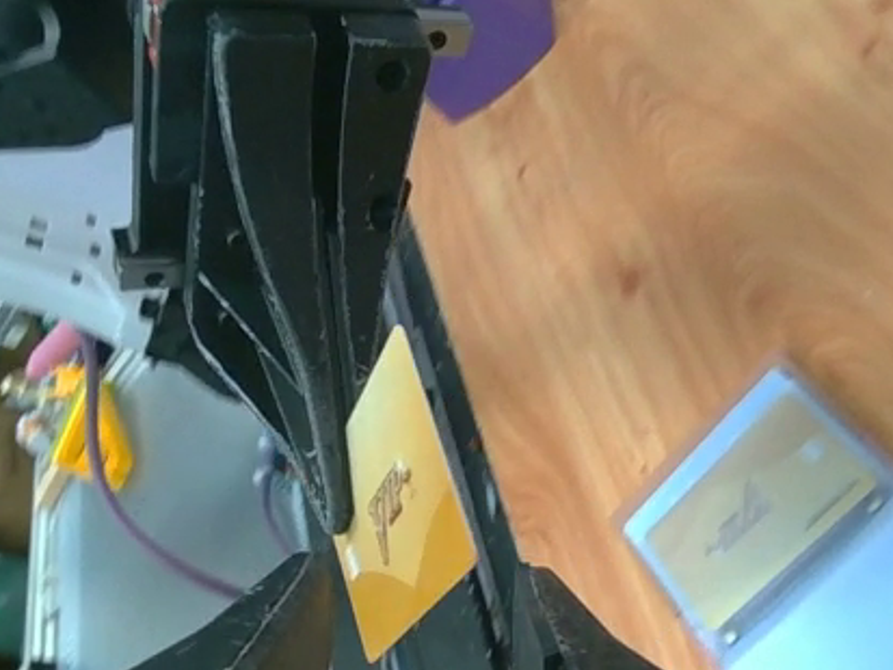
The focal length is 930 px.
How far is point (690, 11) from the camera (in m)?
0.477
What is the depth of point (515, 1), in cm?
54.7
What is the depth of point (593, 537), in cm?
42.9
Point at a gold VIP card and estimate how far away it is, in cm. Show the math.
Location: (792, 480)
Edges: (682, 593), (838, 437)
Apparent size = √((838 − 682)² + (593 − 437)²) = 221 px
True size ≈ 8.5 cm
Distance = focal length × true size ÷ apparent size = 930 × 8.5 ÷ 221 = 35.8 cm
